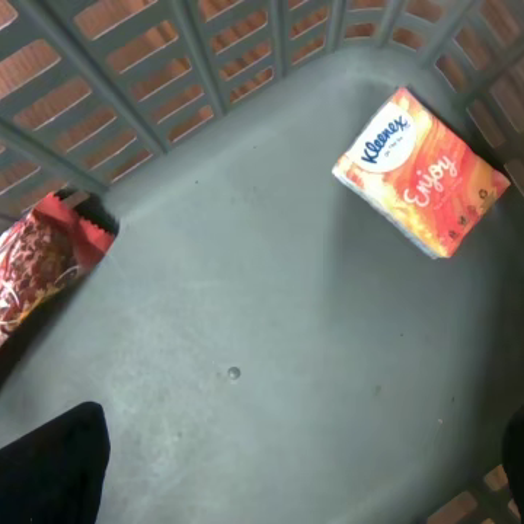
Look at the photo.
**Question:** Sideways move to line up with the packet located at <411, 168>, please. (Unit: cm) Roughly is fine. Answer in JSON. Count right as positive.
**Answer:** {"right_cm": 5}

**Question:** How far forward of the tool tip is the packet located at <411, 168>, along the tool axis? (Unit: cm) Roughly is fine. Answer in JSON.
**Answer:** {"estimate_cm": 16}

